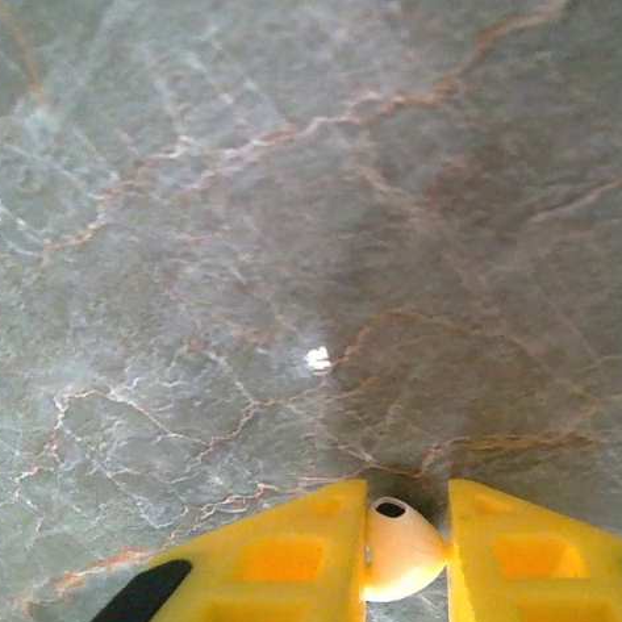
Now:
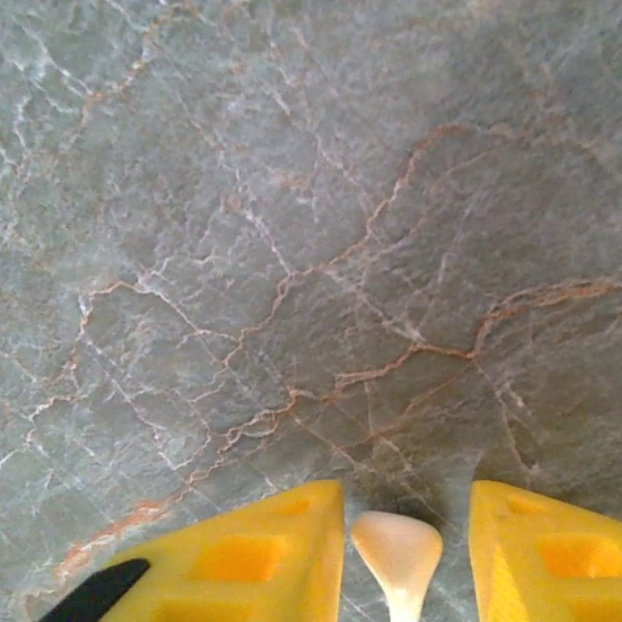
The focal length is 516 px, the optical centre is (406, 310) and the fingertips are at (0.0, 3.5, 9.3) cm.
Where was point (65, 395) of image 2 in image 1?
[48, 466]
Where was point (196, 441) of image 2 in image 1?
[175, 510]
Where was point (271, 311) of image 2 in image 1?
[237, 427]
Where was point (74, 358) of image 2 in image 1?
[54, 441]
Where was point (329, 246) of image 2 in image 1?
[288, 387]
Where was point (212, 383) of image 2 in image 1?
[186, 472]
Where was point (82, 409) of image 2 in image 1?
[66, 478]
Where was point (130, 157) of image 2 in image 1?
[94, 297]
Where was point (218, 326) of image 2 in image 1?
[190, 433]
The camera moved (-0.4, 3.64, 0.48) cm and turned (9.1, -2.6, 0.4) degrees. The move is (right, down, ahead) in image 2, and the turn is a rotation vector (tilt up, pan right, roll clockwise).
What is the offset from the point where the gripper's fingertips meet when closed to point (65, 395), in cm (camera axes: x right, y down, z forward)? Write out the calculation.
Same point in image 1: (48, 466)
Lens distortion: small
Without the rotation = (48, 466) rotated by (-9.1, 2.6, -0.4) degrees = (62, 557)
Shift in y = 557 - 395 = 162 px
Pixels from centre = 557 - 310 = 247 px
Depth = (focal length * move down - pixels from centre * move ahead) / shift = (516 * 3.64 - 247 * 0.48) / 162 = (1878.24 - 118.56) / 162 = 1759.68 / 162 = 10.9 cm
Right of the camera = (x - centre x) * depth / focal length = (65 - 406) * 10.9 / 516 = -7.2 cm
Down from the camera = (y - centre y) * depth / focal length = (395 - 310) * 10.9 / 516 = 1.8 cm
Offset = (right, down, depth) - fingertips = (-7.2, 1.8, 10.9) - (0.0, 3.5, 9.3) = (-7.2, -1.7, 1.6) cm
Between the fingers? no
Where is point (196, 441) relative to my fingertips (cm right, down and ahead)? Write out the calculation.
Same point in image 1: (175, 510)
Lens distortion: small
Without the rotation = (175, 510) rotated by (-9.1, 2.6, -0.4) degrees = (187, 608)
Shift in y = 608 - 441 = 167 px
Pixels from centre = 608 - 310 = 298 px
Depth = (focal length * move down - pixels from centre * move ahead) / shift = (516 * 3.64 - 298 * 0.48) / 167 = (1878.24 - 143.04) / 167 = 1735.2 / 167 = 10.4 cm
Right of the camera = (x - centre x) * depth / focal length = (196 - 406) * 10.4 / 516 = -4.2 cm
Down from the camera = (y - centre y) * depth / focal length = (441 - 310) * 10.4 / 516 = 2.6 cm
Offset = (right, down, depth) - fingertips = (-4.2, 2.6, 10.4) - (0.0, 3.5, 9.3) = (-4.2, -0.9, 1.1) cm
Between the fingers? maybe
